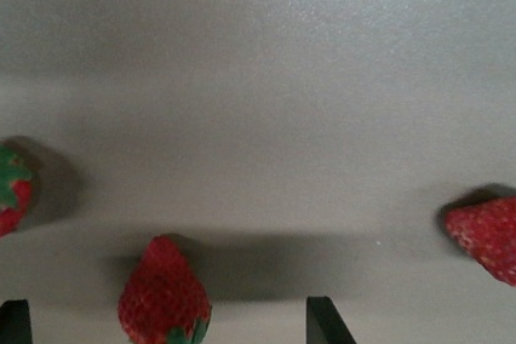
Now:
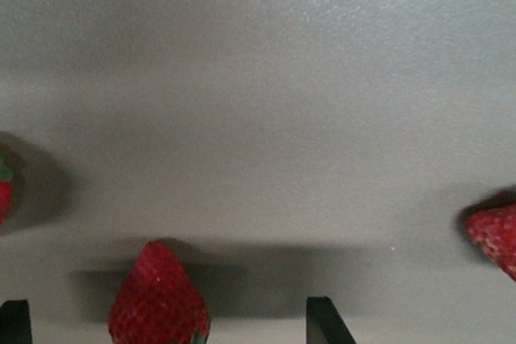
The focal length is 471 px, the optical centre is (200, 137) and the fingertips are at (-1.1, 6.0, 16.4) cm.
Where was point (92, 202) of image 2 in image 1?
[104, 199]
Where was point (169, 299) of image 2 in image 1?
[174, 288]
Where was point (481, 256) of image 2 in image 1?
[458, 248]
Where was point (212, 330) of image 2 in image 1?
[213, 316]
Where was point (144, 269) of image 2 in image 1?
[151, 261]
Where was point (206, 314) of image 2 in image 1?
[207, 302]
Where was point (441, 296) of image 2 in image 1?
[423, 286]
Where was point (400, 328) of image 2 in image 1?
[387, 317]
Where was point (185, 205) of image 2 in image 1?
[188, 202]
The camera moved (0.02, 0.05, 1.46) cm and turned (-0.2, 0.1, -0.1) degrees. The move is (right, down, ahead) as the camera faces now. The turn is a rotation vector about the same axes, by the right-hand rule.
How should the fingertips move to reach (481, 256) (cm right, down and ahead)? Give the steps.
Same point in image 1: (458, 248)
Lens distortion: small
With the camera's turn undone = (458, 248) rotated by (0.2, -0.1, 0.1) degrees = (457, 247)
Parallax in x = 457 − 481 = -24 px
Pixels from centre = 457 − 200 = 257 px
Depth = (focal length × move right − pixels from centre × move ahead) ÷ parallax = (471 × 0.02 − 257 × 1.46) ÷ (-24) = (9.42 − 375.22) ÷ (-24) = -365.8 ÷ (-24) = 15.2 cm
Right of the camera = (x − centre x) × depth ÷ focal length = (481 − 200) × 15.2 ÷ 471 = 9.1 cm
Down from the camera = (y − centre y) × depth ÷ focal length = (256 − 137) × 15.2 ÷ 471 = 3.8 cm
Offset = (right, down, depth) − fingertips = (9.1, 3.8, 15.2) − (-1.1, 6.0, 16.4) = (10.2, -2.2, -1.2) cm
If I closed now, would that point be between the fingertips? no
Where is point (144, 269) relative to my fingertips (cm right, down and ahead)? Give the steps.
Same point in image 1: (151, 261)
Lens distortion: small
With the camera's turn undone = (151, 261) rotated by (0.2, -0.1, 0.1) degrees = (150, 259)
Parallax in y = 259 − 269 = -10 px
Pixels from centre = 259 − 137 = 122 px
Depth = (focal length × move down − pixels from centre × move ahead) ÷ parallax = (471 × 0.05 − 122 × 1.46) ÷ (-10) = (23.55 − 178.12) ÷ (-10) = -154.57 ÷ (-10) = 15.5 cm
Right of the camera = (x − centre x) × depth ÷ focal length = (144 − 200) × 15.5 ÷ 471 = -1.8 cm
Down from the camera = (y − centre y) × depth ÷ focal length = (269 − 137) × 15.5 ÷ 471 = 4.3 cm
Offset = (right, down, depth) − fingertips = (-1.8, 4.3, 15.5) − (-1.1, 6.0, 16.4) = (-0.7, -1.7, -0.9) cm
If I closed now, would that point be between the fingertips? maybe
